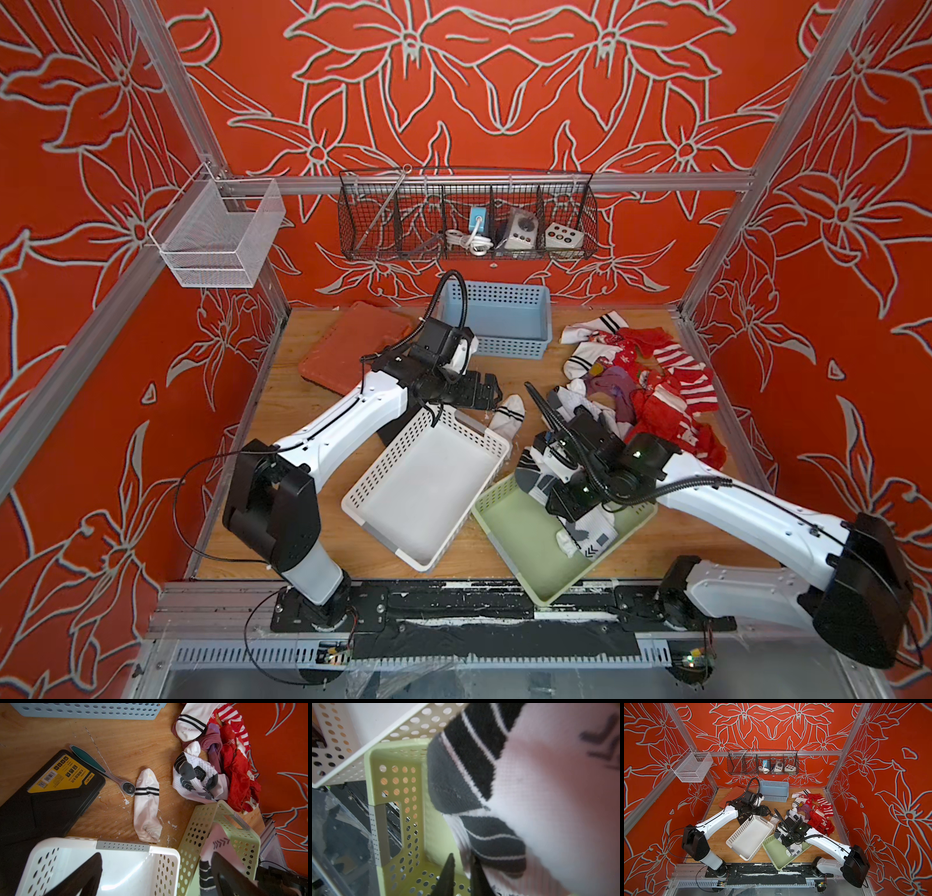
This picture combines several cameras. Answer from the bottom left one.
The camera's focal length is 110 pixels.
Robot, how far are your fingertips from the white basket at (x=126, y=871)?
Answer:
The white basket at (x=126, y=871) is located 18.4 cm from the end effector's fingertips.
